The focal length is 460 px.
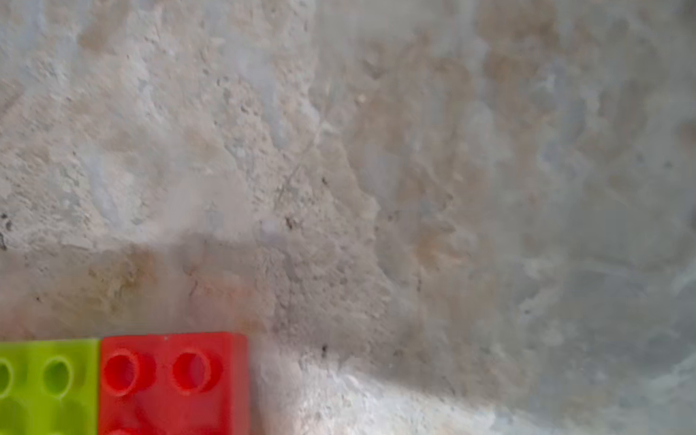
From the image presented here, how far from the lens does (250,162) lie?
0.394 ft

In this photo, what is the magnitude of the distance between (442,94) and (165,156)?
7.2 centimetres

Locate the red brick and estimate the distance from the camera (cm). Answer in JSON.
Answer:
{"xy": [174, 427], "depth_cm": 9.3}

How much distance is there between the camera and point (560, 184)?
0.393 ft

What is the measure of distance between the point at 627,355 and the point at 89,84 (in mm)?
151

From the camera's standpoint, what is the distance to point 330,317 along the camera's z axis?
12.4cm

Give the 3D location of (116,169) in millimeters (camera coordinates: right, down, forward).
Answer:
(-66, -13, 120)

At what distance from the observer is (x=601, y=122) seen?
119 millimetres

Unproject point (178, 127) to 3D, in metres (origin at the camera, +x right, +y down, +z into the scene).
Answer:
(-0.046, -0.022, 0.119)

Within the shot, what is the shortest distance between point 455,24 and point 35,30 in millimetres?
109

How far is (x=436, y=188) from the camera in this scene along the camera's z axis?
12.0 centimetres

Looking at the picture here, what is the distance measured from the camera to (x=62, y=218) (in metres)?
0.12

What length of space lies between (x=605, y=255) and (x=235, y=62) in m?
0.10

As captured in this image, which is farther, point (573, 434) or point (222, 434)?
point (573, 434)

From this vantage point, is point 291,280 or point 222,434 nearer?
point 222,434

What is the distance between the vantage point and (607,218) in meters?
0.12

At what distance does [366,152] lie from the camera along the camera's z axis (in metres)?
0.12
